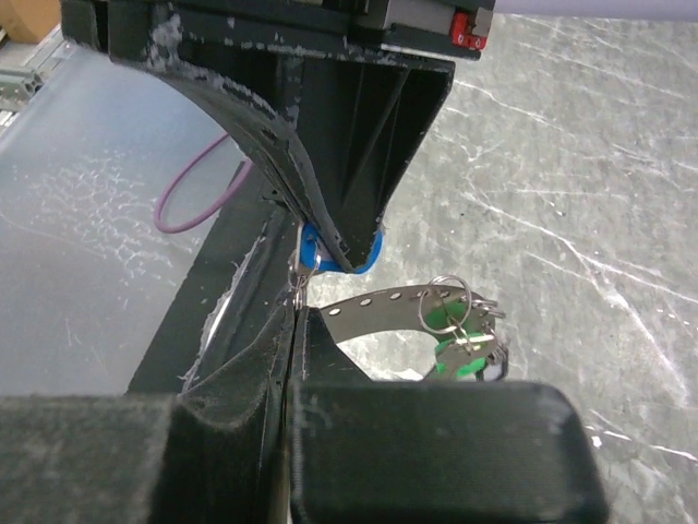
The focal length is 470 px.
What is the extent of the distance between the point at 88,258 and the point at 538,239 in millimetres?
456

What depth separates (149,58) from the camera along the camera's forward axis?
8.2cm

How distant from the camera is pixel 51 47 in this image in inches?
28.32

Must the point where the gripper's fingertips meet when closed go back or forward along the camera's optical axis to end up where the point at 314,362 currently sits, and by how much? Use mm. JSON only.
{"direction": "back", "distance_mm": 53}

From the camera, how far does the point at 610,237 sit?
44.1 cm

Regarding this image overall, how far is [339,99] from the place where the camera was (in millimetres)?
136

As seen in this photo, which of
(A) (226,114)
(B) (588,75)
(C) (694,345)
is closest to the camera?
(A) (226,114)

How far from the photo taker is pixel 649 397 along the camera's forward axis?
36.7 centimetres

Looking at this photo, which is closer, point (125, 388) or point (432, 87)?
point (432, 87)

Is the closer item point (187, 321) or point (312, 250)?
point (312, 250)

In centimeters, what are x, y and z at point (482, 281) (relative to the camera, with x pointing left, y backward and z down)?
(-11.9, -43.2, 1.7)

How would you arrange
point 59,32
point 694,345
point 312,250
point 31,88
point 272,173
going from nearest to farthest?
point 272,173, point 312,250, point 694,345, point 31,88, point 59,32

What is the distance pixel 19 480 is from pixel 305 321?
0.319 ft

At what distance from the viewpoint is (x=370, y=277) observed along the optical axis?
17.53 inches

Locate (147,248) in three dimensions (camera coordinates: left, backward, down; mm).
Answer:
(213, -487, -14)

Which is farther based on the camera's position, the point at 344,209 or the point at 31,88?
the point at 31,88

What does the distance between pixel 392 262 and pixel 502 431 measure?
420mm

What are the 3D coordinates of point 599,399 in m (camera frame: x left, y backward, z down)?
(-0.190, -0.371, 0.104)

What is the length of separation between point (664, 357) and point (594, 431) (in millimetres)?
85

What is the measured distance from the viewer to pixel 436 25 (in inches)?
4.74

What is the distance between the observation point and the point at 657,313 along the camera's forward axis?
40.0cm

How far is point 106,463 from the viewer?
3.0cm

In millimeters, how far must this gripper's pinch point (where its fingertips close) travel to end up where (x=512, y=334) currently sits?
299

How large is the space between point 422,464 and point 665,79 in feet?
2.107

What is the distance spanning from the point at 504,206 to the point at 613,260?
0.105 metres

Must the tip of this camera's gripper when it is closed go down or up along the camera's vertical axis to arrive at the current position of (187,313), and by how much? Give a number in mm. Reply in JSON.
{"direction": "down", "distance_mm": 31}

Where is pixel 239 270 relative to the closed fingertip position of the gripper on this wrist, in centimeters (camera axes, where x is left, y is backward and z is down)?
(9.2, -31.0, -1.0)
